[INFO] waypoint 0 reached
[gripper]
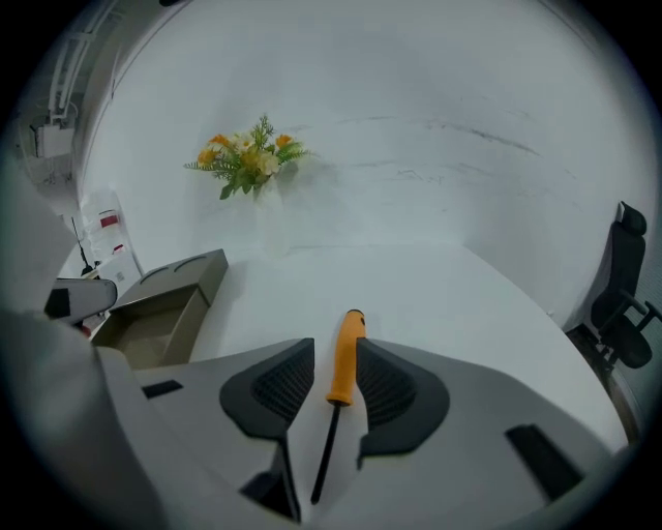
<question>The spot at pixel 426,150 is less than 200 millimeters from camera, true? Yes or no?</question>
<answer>no</answer>
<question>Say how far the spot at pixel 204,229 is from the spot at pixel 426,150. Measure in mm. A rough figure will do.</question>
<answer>~695 millimeters</answer>
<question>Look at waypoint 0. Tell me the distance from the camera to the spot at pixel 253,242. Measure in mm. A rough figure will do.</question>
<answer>~444 millimeters</answer>
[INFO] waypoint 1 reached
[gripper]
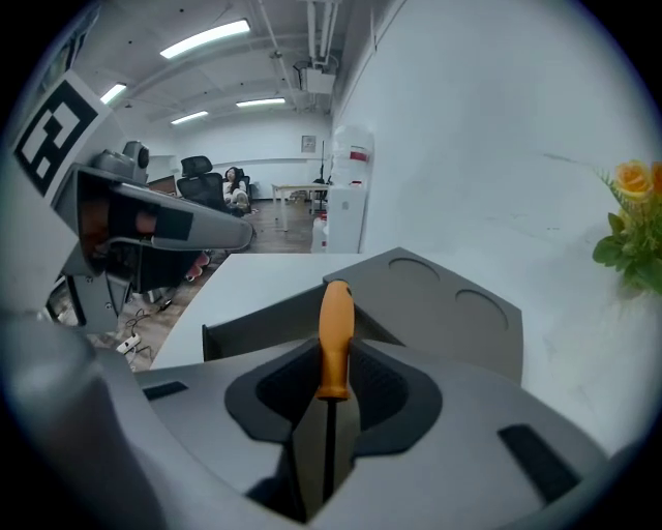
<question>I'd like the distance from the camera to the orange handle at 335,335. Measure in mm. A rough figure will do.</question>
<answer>~106 millimeters</answer>
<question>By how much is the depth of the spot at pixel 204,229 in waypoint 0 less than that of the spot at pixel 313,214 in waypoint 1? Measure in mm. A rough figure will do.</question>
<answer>3331 millimeters</answer>
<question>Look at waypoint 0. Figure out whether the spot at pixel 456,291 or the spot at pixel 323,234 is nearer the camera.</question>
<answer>the spot at pixel 456,291</answer>
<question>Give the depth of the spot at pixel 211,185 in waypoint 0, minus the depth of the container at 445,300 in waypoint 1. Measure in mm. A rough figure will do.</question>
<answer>215 millimeters</answer>
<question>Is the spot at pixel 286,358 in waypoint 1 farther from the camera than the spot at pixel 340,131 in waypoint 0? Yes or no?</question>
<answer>no</answer>
